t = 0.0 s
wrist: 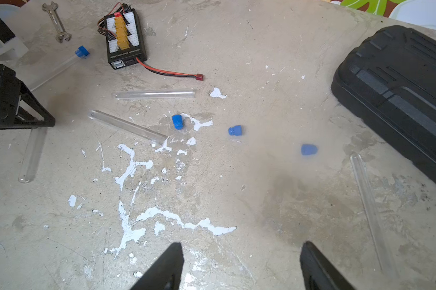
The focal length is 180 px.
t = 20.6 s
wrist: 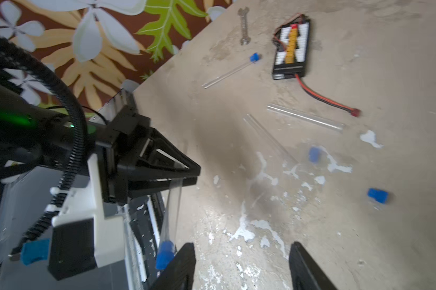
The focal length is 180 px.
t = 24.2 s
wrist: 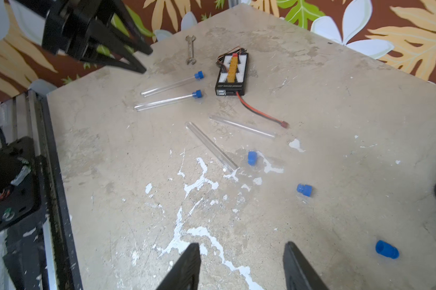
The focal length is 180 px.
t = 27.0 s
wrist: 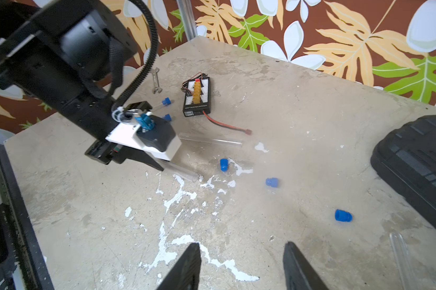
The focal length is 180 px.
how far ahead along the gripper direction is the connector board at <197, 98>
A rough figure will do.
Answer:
Something like 41 centimeters.
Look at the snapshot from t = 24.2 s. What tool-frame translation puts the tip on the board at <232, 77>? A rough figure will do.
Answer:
Estimate: 2 centimeters left, 5 centimeters up and 38 centimeters forward.
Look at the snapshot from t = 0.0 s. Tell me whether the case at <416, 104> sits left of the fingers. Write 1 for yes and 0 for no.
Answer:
0
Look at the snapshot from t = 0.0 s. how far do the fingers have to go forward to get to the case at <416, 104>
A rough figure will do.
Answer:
Estimated 17 centimeters.
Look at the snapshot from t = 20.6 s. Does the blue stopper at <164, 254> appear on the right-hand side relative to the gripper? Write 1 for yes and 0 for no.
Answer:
0
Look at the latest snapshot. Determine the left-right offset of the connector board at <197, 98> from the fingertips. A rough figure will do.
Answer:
Approximately 11 centimeters left.
